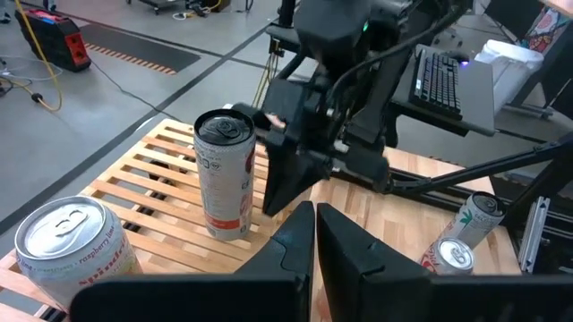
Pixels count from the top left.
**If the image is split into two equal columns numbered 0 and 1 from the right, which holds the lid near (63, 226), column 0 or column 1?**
column 1

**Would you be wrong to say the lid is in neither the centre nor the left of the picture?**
yes

